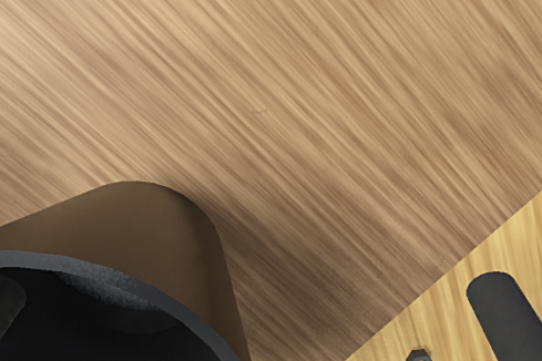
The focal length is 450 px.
Prompt: how much to move the arm left or right and up or down so it lines up with the cup
Give it in mm. Use signs: + is right and up.
Response: [-58, -55]

Prompt: I'm trying to aim at point (486, 110) — tell me the sideways and up/down shift. Give it in mm. Count right and up as positive.
Response: [83, 20]

Prompt: Distance from the jaw tips to the cup along the approach axis in mm?
Response: 35

Prompt: How far forward of the tool tip is point (486, 110), along the tool axis in mm?
Response: 72

